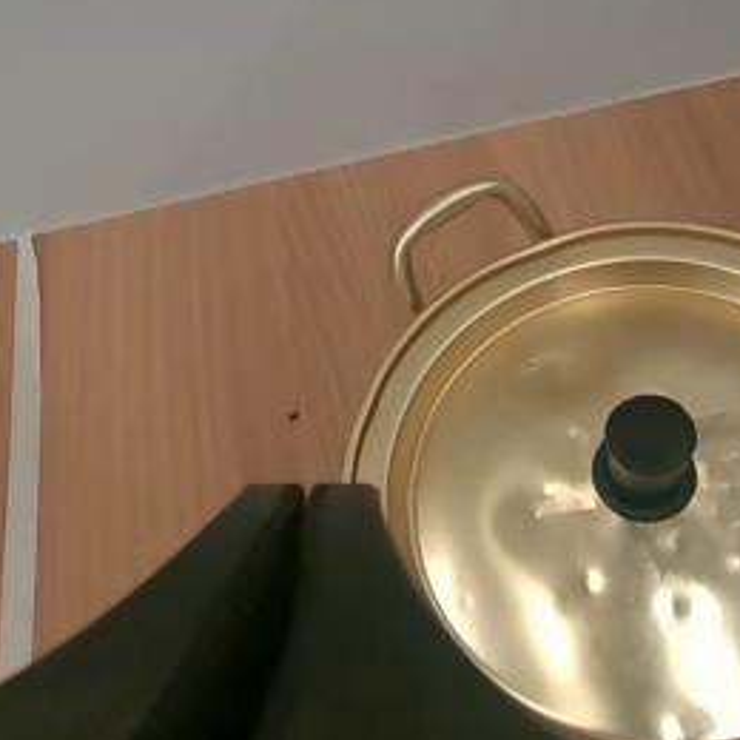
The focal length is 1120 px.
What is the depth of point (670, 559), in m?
0.286
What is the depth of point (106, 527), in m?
0.400
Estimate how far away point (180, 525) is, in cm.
39.7
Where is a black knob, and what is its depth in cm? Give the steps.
Location: (650, 459)
Opposite edges: (644, 394), (644, 522)
Span in pixels = 522 − 394 = 128 px
Physical span ≈ 3.5 cm
Distance from the camera = focal length × physical span / span in pixels = 1120 × 3.5 / 128 = 30.6 cm
